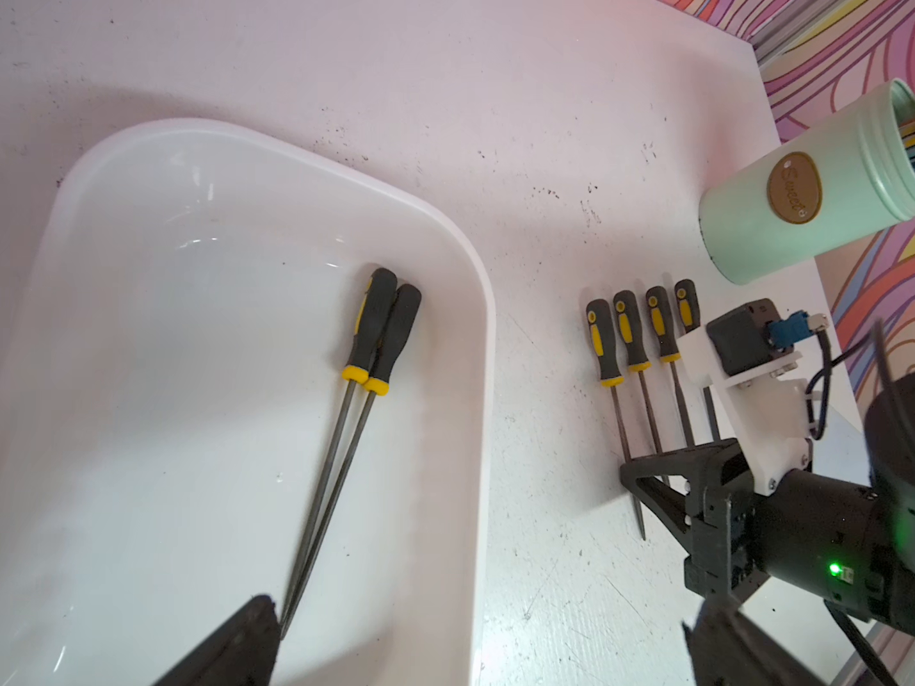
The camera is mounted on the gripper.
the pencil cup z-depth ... 35.2 cm
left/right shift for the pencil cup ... 28.7 cm right
